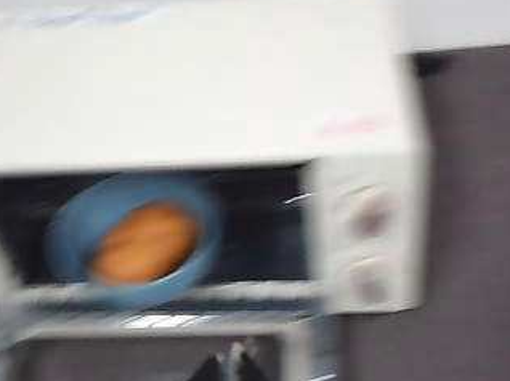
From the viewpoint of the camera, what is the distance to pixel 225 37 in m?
0.586

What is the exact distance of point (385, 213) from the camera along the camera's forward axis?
506mm

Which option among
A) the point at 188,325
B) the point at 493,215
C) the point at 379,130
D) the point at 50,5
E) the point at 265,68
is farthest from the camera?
the point at 50,5

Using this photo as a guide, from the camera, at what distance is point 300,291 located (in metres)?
0.584

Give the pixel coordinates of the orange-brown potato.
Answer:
(144, 242)

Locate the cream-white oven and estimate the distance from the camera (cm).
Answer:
(175, 156), 48.9 cm

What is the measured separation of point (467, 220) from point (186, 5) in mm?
334

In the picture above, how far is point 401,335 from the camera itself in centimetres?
61.9

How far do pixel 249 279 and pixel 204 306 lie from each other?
49mm

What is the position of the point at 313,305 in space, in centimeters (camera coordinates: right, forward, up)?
(4.8, 59.5, -9.5)

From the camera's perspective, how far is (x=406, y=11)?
86.4cm

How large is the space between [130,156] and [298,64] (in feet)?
0.494

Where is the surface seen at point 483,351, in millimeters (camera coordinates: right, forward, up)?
(190, 602, -135)

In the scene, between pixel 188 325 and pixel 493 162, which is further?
pixel 493 162

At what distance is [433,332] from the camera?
0.618 meters

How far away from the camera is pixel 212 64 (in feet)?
1.843

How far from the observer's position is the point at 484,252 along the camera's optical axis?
678 mm

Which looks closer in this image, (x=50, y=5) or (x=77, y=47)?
(x=77, y=47)

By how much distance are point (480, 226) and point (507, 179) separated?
0.242ft
